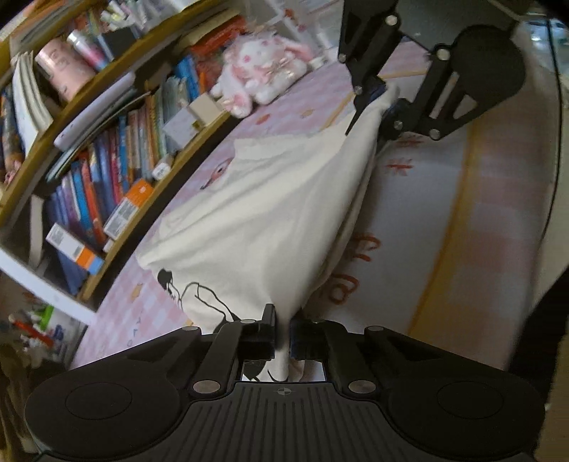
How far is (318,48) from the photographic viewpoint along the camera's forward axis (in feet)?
1.705

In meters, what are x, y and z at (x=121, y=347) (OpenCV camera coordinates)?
(-0.233, 0.147, 0.306)

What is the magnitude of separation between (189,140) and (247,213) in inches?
17.20

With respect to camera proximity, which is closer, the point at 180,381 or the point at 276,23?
the point at 180,381

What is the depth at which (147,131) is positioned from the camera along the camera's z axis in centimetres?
53.2

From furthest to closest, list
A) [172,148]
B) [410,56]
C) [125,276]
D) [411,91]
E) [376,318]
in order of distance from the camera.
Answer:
[172,148] > [125,276] > [410,56] > [411,91] > [376,318]

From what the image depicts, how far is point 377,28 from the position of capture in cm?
12.3

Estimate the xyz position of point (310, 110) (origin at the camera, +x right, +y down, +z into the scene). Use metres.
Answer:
(0.041, -0.210, 0.379)

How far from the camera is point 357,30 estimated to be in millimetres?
128

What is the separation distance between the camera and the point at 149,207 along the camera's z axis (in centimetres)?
52.1

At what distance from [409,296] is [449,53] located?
0.145m

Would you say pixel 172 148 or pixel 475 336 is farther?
pixel 172 148

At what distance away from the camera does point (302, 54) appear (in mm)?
515

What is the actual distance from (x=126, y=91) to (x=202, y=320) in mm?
523

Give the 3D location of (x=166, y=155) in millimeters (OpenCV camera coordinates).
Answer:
(-278, -209, 555)

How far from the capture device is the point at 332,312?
0.552 ft

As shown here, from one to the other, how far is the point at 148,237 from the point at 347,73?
0.496 meters

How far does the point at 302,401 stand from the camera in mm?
55

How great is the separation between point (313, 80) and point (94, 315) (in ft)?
2.281

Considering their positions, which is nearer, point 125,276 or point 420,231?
point 420,231

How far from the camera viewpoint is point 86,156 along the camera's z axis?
1.494 feet

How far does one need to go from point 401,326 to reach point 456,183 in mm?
115

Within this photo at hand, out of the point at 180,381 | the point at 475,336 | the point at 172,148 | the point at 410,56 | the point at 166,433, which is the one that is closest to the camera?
the point at 166,433
